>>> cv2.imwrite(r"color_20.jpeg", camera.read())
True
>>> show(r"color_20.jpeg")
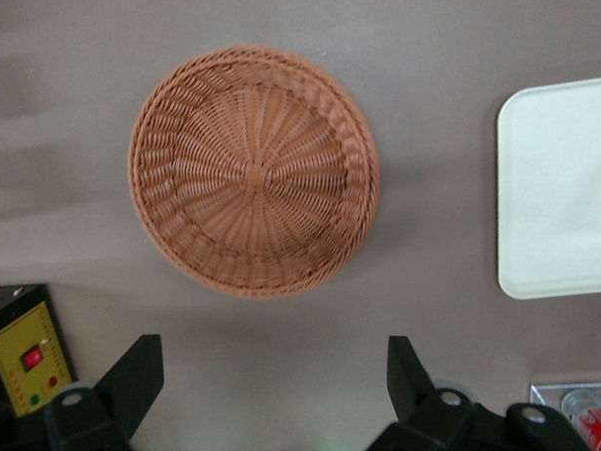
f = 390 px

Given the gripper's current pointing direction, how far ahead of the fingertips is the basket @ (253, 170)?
330 mm

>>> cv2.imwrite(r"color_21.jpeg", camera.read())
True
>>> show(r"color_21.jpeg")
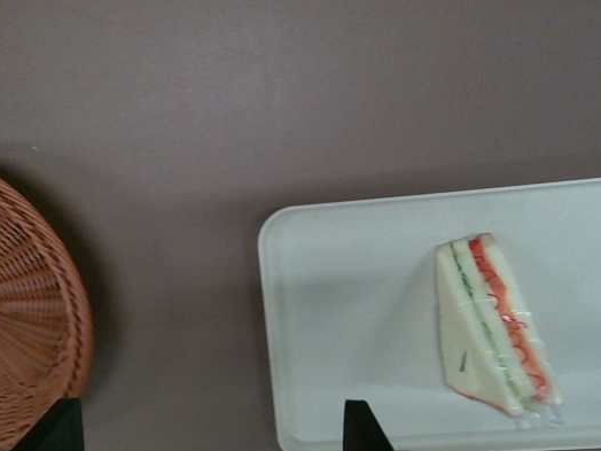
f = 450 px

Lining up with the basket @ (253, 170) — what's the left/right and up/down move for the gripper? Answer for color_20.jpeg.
52 mm to the left, then 59 mm up

